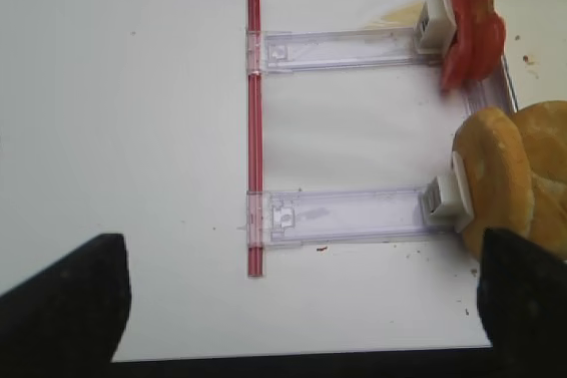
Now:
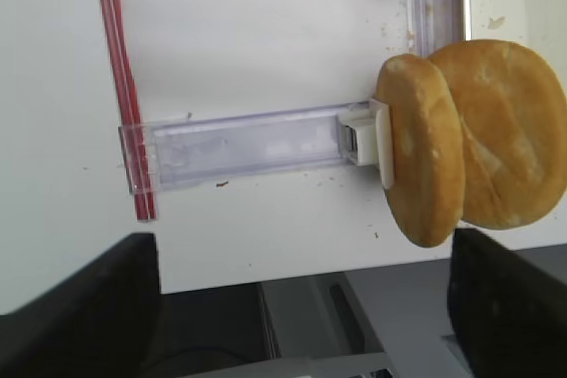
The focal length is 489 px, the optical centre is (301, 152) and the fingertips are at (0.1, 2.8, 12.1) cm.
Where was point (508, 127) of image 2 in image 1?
[561, 153]
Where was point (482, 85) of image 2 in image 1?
[534, 132]
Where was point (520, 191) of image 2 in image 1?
out of view
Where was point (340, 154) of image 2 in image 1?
[424, 226]
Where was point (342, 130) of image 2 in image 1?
[424, 200]
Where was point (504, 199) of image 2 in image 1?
out of view
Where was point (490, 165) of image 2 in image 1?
[556, 192]
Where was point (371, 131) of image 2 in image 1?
[450, 177]
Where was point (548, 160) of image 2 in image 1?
out of view
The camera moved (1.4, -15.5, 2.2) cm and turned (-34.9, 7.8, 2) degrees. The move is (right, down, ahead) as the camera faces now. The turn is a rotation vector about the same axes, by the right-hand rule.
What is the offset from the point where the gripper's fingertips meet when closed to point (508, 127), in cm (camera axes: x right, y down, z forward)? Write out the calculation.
Match in image 1: (561, 153)
Lens distortion: small
Without the rotation = (561, 153) rotated by (34.9, -7.8, -2) degrees = (518, -186)
Shift in y = -186 - 127 = -313 px
Pixels from centre = -186 - 152 = -338 px
Depth = (focal length * move down - pixels from centre * move ahead) / shift = (489 * (-15.5) - (-338) * 2.2) / (-313) = (-7579.5 - (-743.6)) / (-313) = -6835.9 / (-313) = 21.8 cm
Right of the camera = (x - centre x) * depth / focal length = (508 - 301) * 21.8 / 489 = 9.2 cm
Down from the camera = (y - centre y) * depth / focal length = (127 - 152) * 21.8 / 489 = -1.1 cm
From the fingertips = (right, down, depth) - fingertips = (9.2, -1.1, 21.8) - (0.1, 2.8, 12.1) = (9.1, -3.9, 9.7) cm
Is that point where the fingertips would close? no
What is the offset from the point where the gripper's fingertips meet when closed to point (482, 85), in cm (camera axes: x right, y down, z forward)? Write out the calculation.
Match in image 1: (534, 132)
Lens distortion: small
Without the rotation = (534, 132) rotated by (34.9, -7.8, -2) degrees = (495, -217)
Shift in y = -217 - 85 = -302 px
Pixels from centre = -217 - 152 = -369 px
Depth = (focal length * move down - pixels from centre * move ahead) / shift = (489 * (-15.5) - (-369) * 2.2) / (-302) = (-7579.5 - (-811.8)) / (-302) = -6767.7 / (-302) = 22.4 cm
Right of the camera = (x - centre x) * depth / focal length = (482 - 301) * 22.4 / 489 = 8.3 cm
Down from the camera = (y - centre y) * depth / focal length = (85 - 152) * 22.4 / 489 = -3.1 cm
From the fingertips = (right, down, depth) - fingertips = (8.3, -3.1, 22.4) - (0.1, 2.8, 12.1) = (8.2, -5.9, 10.3) cm
Is that point where the fingertips would close? no
